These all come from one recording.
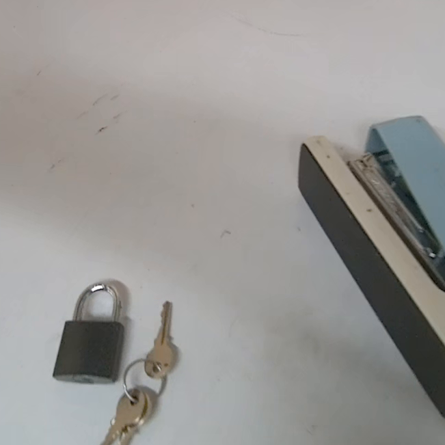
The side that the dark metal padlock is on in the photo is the left.
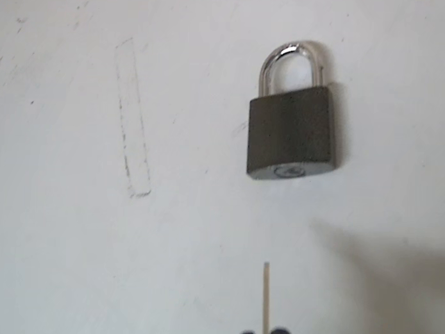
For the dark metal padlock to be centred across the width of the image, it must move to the left.
